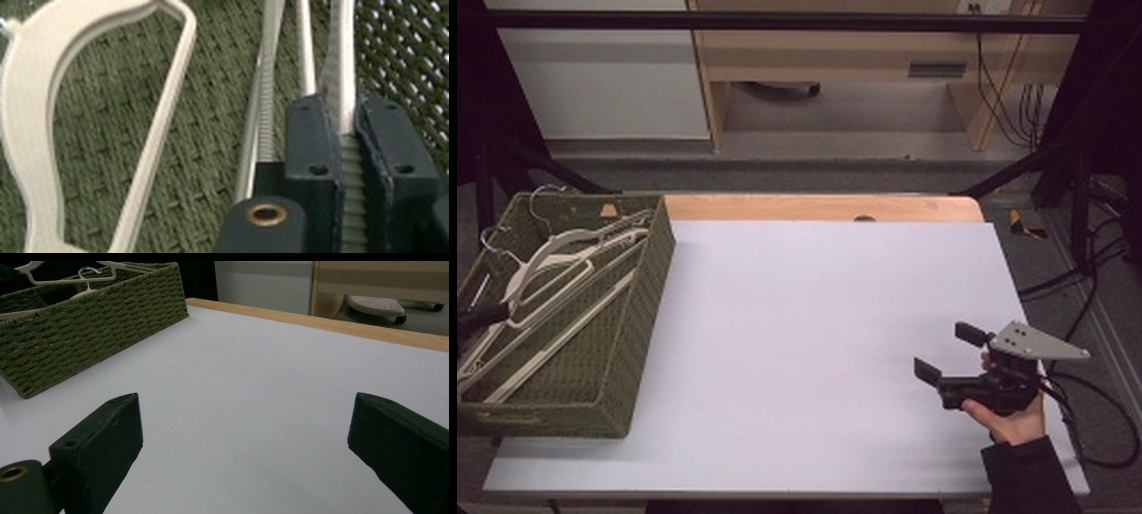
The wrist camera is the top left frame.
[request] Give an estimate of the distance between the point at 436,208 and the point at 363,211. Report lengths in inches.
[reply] 0.8 inches
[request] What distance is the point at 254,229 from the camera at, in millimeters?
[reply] 71 millimeters
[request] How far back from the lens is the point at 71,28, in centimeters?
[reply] 22.0 centimeters
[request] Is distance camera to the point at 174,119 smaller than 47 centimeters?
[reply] yes
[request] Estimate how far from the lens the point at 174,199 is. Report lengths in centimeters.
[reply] 26.2 centimeters
